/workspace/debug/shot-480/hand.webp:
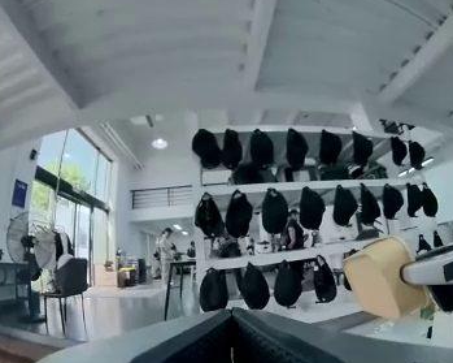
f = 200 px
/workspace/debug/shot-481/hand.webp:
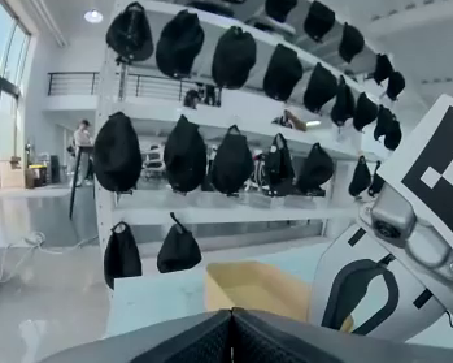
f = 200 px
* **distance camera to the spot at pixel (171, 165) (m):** 0.62
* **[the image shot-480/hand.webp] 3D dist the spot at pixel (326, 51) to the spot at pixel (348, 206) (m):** 1.69
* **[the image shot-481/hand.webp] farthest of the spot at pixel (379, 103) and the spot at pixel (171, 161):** spot at pixel (379, 103)
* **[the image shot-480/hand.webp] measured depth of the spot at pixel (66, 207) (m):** 3.74
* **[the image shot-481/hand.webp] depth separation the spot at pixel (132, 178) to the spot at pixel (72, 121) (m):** 4.05
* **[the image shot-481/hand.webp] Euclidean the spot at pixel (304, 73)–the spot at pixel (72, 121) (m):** 6.03
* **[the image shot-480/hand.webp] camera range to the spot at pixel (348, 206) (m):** 1.07
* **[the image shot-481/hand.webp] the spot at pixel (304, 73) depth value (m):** 1.00
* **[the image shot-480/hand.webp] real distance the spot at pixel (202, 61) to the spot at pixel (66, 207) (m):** 4.27
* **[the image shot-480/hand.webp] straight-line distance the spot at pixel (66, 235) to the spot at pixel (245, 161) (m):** 3.93
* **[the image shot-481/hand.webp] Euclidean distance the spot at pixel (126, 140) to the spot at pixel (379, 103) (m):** 1.62
